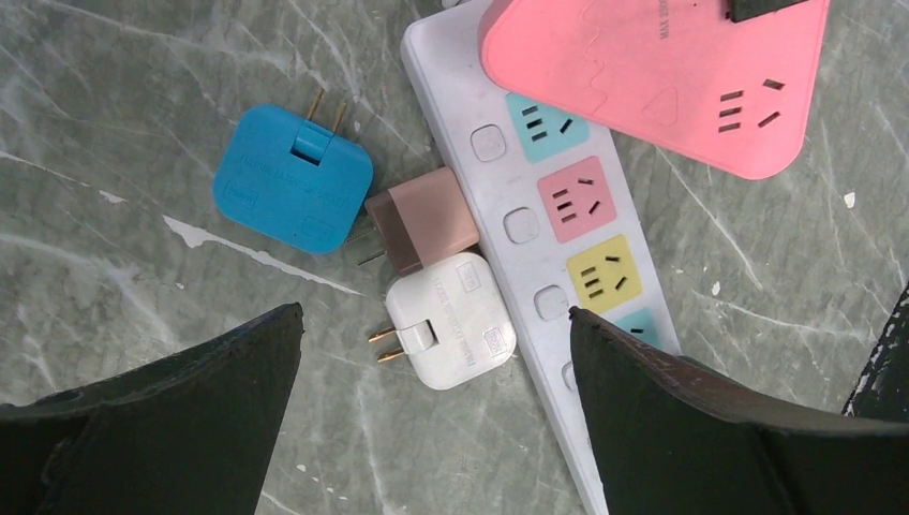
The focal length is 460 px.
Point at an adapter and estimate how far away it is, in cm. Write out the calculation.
Location: (452, 329)
Opposite edges: (416, 272), (463, 382)
Size in the image = sqrt((463 - 416)^2 + (382 - 272)^2) = 120 px
Actual size ≈ 6.3 cm
Distance = focal length * actual size / size in the image = 460 * 6.3 / 120 = 24.1 cm
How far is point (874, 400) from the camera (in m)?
0.316
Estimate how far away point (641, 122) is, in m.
0.178
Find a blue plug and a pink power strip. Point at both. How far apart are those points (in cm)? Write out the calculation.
Blue plug: at (292, 182), depth ≈ 21.5 cm
Pink power strip: at (696, 81), depth ≈ 16.8 cm
Gap across the image ≈ 16.6 cm
Depth gap = 21.5 - 16.8 = 4.7 cm
Distance = sqrt(gap across the image^2 + depth gap^2) = sqrt(16.6^2 + 4.7^2) = 17.3 cm
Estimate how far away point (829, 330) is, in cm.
30.2
